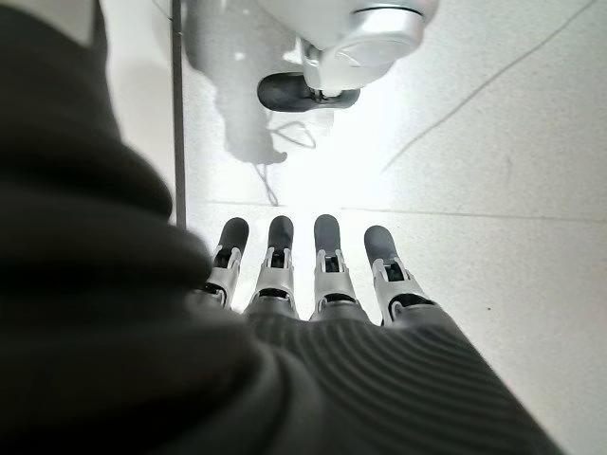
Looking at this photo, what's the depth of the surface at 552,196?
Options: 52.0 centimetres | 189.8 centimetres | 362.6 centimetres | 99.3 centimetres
52.0 centimetres

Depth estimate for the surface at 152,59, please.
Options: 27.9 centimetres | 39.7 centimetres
39.7 centimetres

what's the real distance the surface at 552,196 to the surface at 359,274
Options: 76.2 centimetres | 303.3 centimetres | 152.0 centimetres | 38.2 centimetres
38.2 centimetres

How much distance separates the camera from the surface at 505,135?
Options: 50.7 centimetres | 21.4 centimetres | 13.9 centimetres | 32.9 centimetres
50.7 centimetres

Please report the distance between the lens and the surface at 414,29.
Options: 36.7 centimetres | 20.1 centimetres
20.1 centimetres

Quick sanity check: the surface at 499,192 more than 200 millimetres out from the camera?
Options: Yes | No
Yes

